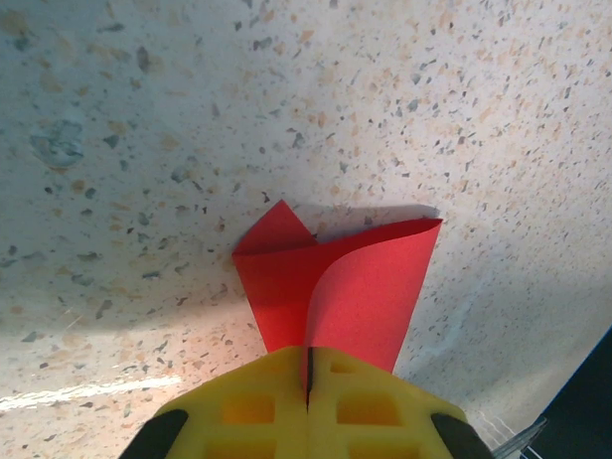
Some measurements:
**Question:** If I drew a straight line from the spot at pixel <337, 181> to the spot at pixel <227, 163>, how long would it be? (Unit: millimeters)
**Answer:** 32 mm

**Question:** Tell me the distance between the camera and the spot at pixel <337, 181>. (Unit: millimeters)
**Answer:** 102 mm

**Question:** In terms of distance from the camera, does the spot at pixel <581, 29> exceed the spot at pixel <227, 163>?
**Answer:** yes

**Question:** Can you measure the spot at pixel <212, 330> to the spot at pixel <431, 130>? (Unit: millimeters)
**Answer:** 84 mm

